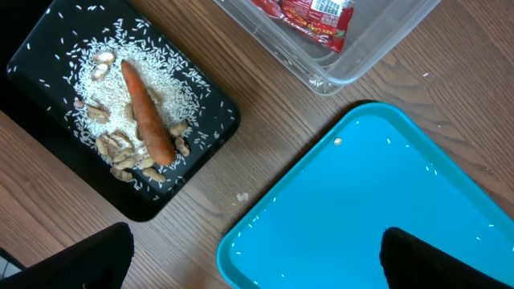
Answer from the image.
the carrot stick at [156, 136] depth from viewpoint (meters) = 0.299
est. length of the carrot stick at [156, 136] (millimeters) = 134
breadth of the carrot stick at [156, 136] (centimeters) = 2.5
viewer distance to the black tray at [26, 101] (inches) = 12.6
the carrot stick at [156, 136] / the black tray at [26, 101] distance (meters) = 0.178
